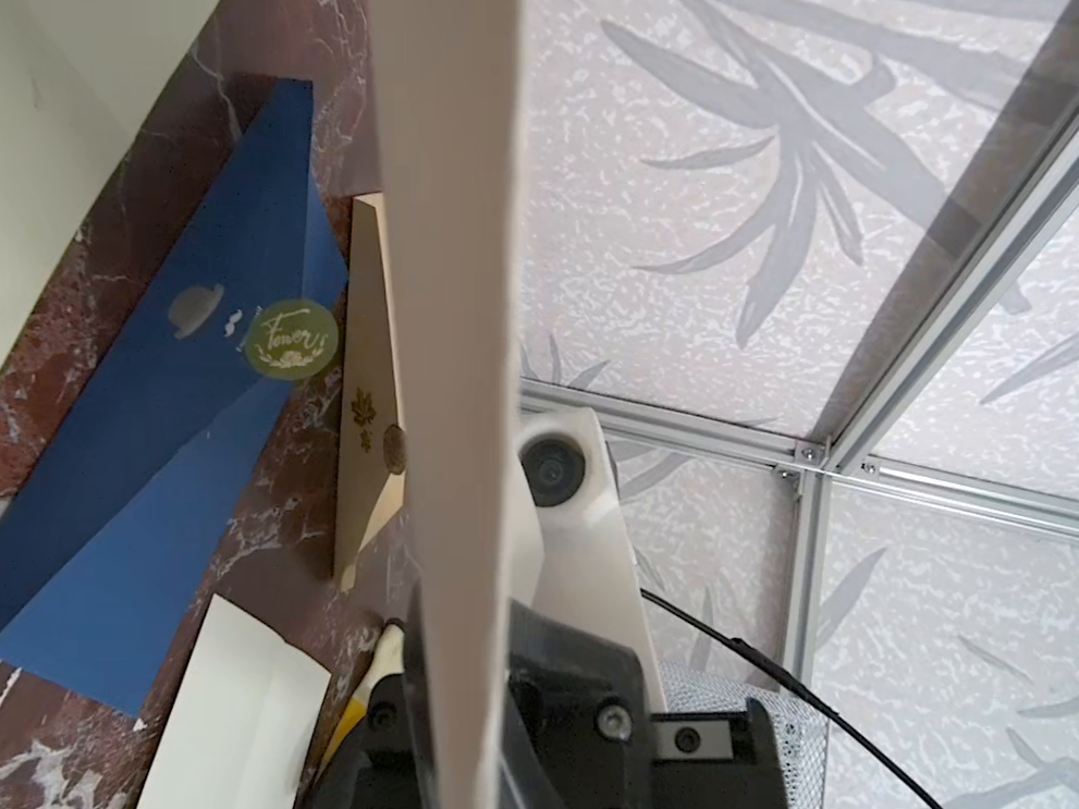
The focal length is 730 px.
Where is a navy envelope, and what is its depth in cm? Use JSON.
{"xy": [119, 474], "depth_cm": 21.5}
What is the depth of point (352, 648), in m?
0.53
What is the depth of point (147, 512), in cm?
27.3
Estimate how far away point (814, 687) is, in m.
0.77
